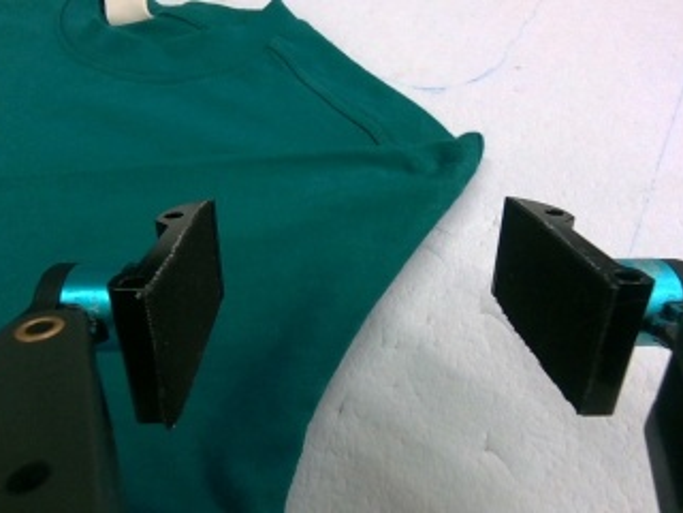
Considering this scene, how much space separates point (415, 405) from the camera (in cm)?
12.4

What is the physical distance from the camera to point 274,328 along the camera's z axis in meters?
0.135

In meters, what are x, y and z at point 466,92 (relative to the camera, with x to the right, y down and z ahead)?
(0.053, -0.069, 0.198)

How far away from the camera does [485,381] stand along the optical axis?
12.7cm

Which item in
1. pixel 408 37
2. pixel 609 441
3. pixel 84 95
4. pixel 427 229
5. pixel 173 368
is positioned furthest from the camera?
pixel 408 37

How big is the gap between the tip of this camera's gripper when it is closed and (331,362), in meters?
0.029

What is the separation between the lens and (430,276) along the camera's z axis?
146 mm

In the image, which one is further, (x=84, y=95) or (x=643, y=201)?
(x=84, y=95)

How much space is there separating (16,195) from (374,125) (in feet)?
0.444

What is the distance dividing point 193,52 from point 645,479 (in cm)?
22.5

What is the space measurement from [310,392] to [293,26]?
17.4 centimetres

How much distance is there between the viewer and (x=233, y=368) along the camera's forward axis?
0.128 m

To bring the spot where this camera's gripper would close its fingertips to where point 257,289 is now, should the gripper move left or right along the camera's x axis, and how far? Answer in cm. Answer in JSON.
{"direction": "left", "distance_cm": 3.0}

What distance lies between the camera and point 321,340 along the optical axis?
0.435 ft

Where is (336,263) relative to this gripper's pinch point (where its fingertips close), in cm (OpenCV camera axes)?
(-0.6, -0.4, 3.5)

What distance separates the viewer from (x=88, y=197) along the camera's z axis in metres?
0.161

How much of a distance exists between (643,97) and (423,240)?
121mm

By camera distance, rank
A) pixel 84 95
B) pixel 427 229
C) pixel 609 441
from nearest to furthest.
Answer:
1. pixel 609 441
2. pixel 427 229
3. pixel 84 95

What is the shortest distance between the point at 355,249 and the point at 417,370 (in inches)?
1.70

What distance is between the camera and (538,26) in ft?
0.745

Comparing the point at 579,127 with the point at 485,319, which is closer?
the point at 485,319

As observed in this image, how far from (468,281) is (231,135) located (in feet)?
0.342

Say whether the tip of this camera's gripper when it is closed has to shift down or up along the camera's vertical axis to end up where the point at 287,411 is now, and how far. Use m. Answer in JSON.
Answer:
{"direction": "down", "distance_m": 0.034}

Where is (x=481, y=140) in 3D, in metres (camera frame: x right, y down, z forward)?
(0.053, -0.044, 0.177)

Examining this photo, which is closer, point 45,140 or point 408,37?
point 45,140

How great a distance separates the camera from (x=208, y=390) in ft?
0.411

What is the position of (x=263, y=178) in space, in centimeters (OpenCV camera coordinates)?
(-2.8, -2.8, 16.7)
